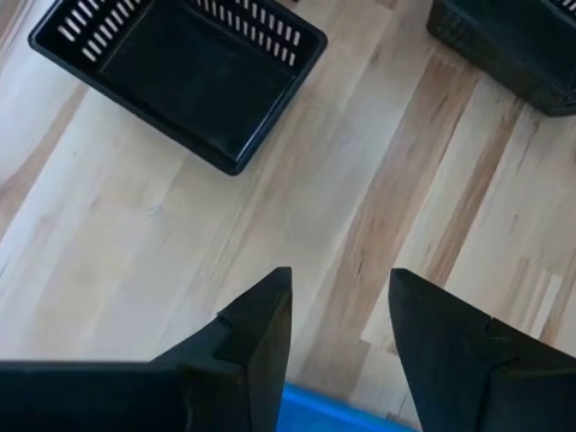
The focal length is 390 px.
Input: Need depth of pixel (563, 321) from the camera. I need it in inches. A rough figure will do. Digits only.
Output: 12
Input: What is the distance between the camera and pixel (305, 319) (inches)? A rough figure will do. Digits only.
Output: 12
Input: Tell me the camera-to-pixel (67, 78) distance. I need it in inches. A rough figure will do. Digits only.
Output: 12
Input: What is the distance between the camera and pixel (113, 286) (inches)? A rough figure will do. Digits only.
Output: 12
